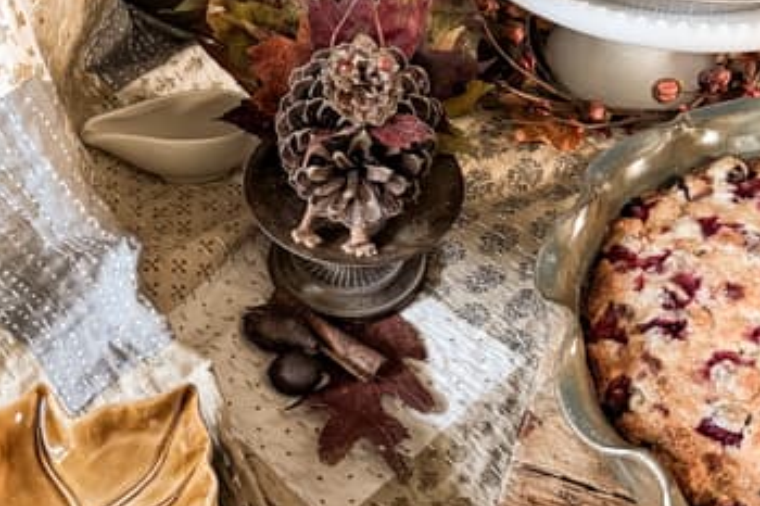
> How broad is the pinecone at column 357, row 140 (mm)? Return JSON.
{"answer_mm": 69}
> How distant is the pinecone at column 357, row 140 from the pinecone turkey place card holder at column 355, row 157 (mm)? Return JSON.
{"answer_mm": 9}
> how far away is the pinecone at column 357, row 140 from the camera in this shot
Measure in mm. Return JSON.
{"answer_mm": 955}
